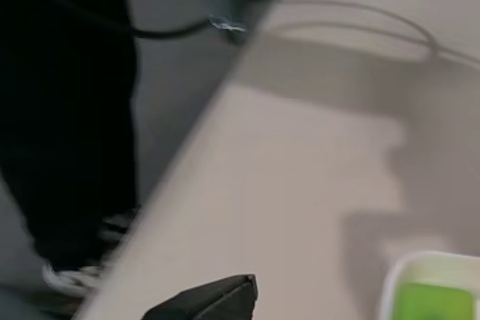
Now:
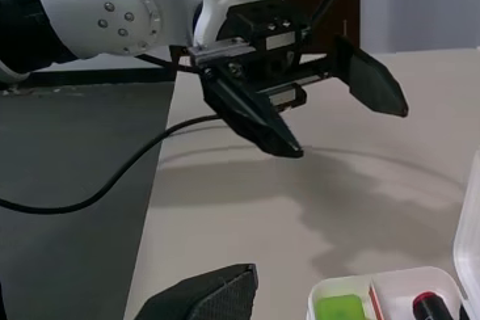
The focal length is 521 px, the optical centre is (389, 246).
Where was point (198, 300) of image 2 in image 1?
on the gripper
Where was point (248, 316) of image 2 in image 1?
on the gripper
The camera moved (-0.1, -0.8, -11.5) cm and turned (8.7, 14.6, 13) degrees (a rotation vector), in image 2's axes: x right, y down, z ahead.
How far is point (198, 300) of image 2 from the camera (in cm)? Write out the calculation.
Same point in image 1: it moves with the camera, so can't triangulate
Depth ≈ 7.5 cm
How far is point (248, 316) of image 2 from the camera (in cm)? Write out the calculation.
Same point in image 1: it moves with the camera, so can't triangulate
Depth ≈ 9.6 cm
